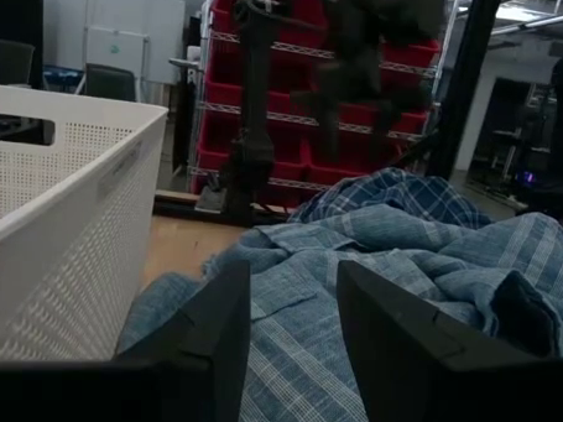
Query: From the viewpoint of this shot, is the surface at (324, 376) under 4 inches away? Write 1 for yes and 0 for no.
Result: 0
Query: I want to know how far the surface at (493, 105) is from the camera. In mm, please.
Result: Approx. 4769 millimetres.
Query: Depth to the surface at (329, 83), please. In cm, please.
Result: Approx. 49.0 centimetres.
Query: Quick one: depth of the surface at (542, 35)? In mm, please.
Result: Approx. 4505 millimetres.
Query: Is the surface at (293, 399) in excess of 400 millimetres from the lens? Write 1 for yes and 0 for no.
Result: 0
